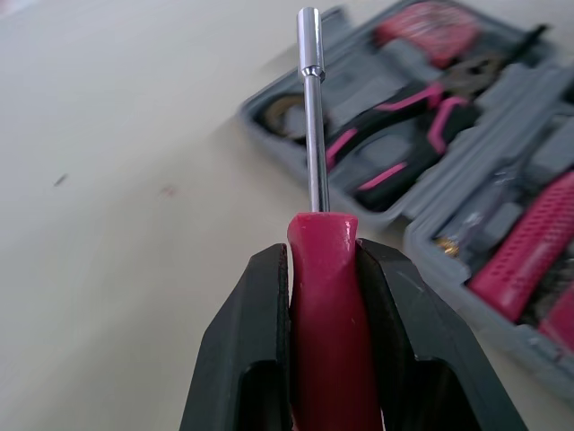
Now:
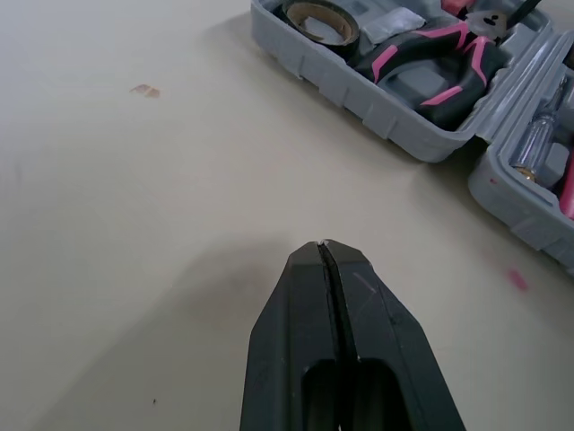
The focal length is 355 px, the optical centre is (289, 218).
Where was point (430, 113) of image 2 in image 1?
[363, 197]
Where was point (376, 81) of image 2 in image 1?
[331, 166]
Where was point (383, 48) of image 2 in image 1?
[343, 131]
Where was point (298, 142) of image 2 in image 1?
[262, 224]
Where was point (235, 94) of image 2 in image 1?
[224, 189]
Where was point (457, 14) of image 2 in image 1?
[444, 67]
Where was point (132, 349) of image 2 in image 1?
[140, 369]
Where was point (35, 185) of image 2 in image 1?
[102, 268]
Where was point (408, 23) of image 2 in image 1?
[378, 97]
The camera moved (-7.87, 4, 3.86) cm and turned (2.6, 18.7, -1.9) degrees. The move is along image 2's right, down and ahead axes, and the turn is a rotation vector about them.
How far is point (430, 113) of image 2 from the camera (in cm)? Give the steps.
Same point in image 1: (363, 197)
Lens distortion: small
With the camera's turn undone = (363, 197) rotated by (-2.6, -18.7, 1.9) degrees = (246, 214)
Shift in x = 246 - 430 = -184 px
Pixels from centre = 246 - 289 = -43 px
Depth = (focal length * move right - pixels from centre * move ahead) / shift = (355 * (-7.87) - (-43) * 3.86) / (-184) = (-2793.85 - (-165.98)) / (-184) = -2627.87 / (-184) = 14.3 cm
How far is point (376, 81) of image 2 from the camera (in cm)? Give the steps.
Same point in image 1: (331, 166)
Lens distortion: small
With the camera's turn undone = (331, 166) rotated by (-2.6, -18.7, 1.9) degrees = (215, 181)
Shift in x = 215 - 376 = -161 px
Pixels from centre = 215 - 289 = -74 px
Depth = (focal length * move right - pixels from centre * move ahead) / shift = (355 * (-7.87) - (-74) * 3.86) / (-161) = (-2793.85 - (-285.64)) / (-161) = -2508.21 / (-161) = 15.6 cm
